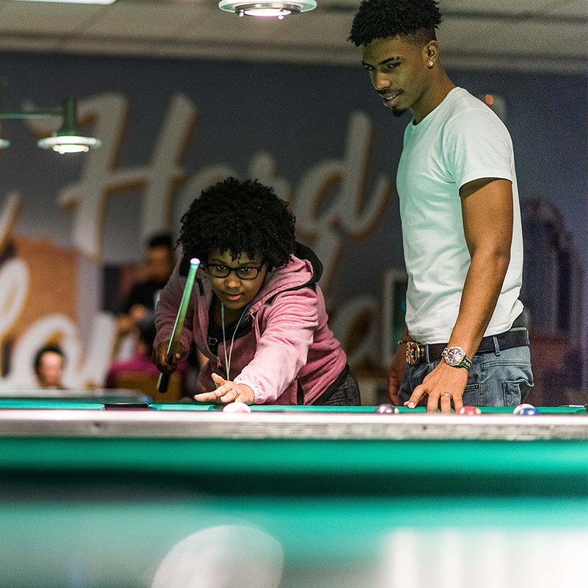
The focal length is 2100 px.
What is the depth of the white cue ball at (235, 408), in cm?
381.8
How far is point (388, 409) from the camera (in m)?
3.955
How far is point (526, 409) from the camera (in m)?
4.023
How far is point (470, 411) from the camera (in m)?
3.871
